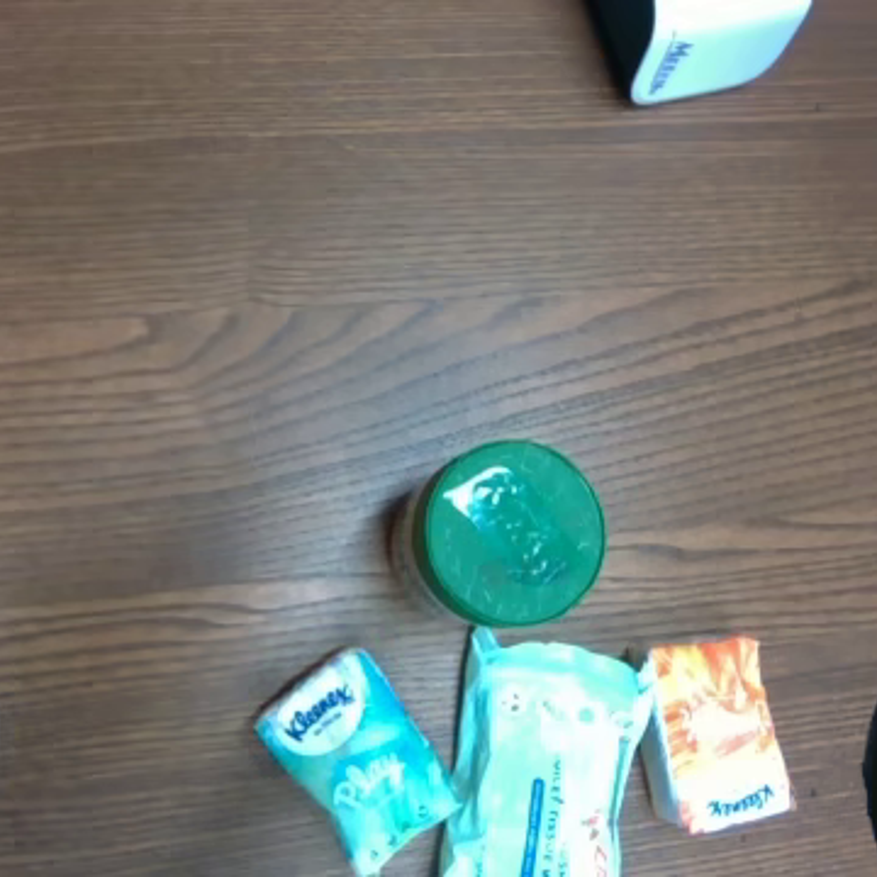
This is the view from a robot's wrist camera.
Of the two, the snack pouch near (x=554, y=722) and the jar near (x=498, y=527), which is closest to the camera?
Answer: The jar
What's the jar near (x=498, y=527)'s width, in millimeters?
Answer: 67 mm
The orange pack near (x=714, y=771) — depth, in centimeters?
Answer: 32.4 cm
